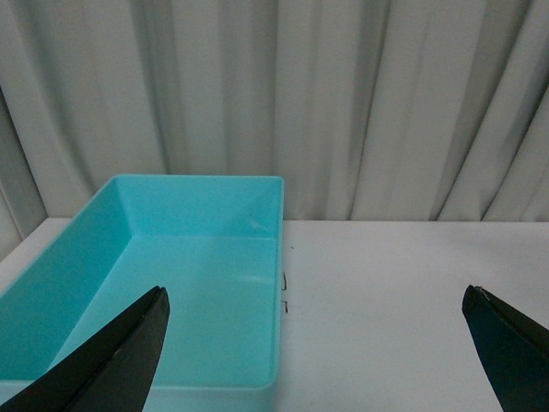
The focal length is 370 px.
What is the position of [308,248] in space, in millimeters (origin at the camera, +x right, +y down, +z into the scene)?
(50, 63, 546)

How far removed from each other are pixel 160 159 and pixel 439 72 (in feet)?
1.31

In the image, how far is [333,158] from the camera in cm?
54.6

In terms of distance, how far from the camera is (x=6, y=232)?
53.5cm

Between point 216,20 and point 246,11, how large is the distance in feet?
0.13

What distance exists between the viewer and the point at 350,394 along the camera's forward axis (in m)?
0.35

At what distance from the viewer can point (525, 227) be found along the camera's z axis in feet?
1.98

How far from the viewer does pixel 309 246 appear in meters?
0.55

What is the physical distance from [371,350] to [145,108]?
0.41m

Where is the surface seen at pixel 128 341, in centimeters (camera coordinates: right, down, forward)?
(-3.1, 2.9, 7.7)

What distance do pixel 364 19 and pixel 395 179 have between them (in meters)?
0.23

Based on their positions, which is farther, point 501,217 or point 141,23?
point 501,217

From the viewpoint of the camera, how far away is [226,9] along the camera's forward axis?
439mm

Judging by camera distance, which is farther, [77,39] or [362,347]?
[77,39]

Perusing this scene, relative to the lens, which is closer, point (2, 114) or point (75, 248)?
point (75, 248)

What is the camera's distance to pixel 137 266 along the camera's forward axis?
0.51 metres

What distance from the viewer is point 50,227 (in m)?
0.60

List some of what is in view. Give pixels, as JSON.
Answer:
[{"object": "teal box", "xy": [199, 211]}]
